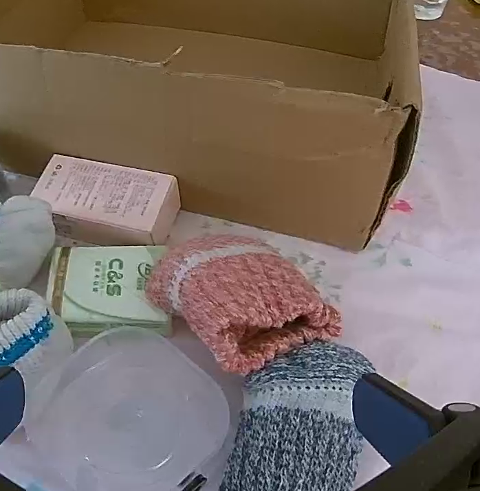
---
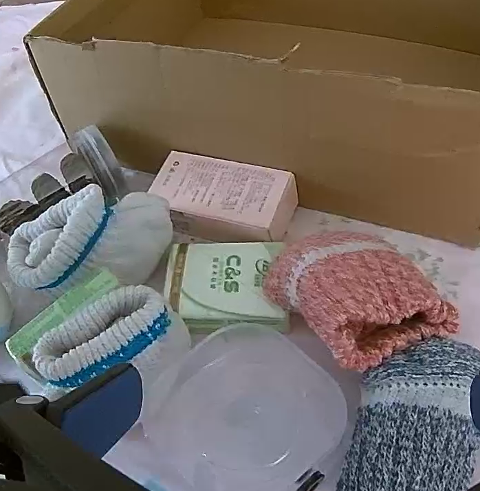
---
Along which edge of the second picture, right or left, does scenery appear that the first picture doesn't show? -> left
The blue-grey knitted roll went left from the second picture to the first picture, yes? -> yes
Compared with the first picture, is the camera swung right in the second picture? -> no
